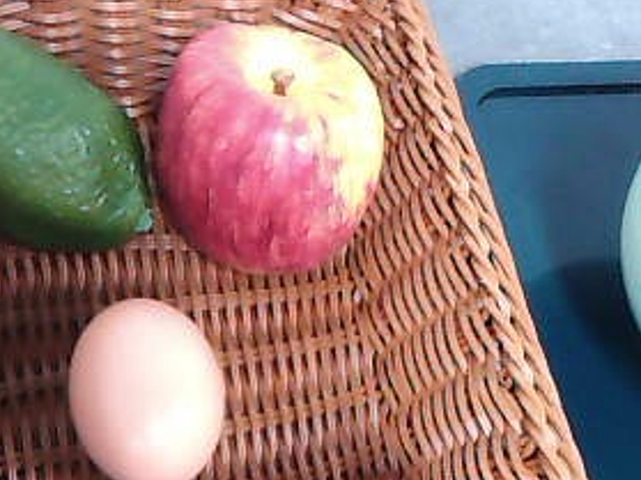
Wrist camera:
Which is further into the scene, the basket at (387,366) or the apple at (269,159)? basket
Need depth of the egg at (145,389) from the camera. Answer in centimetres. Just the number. 29.2
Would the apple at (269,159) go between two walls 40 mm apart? no
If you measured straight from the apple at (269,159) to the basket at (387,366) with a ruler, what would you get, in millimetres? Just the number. 87
